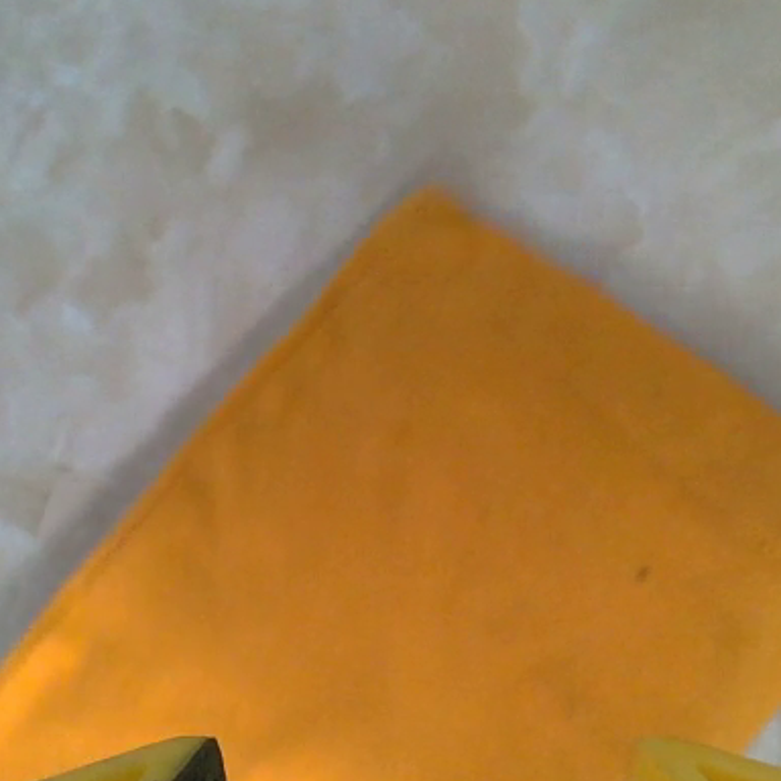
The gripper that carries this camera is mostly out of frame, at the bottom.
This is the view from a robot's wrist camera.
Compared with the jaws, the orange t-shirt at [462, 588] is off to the right.
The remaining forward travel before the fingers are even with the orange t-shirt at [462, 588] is 4.2 inches.
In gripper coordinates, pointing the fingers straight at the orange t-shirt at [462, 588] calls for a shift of 0.4 inches to the right and 1.8 inches down.
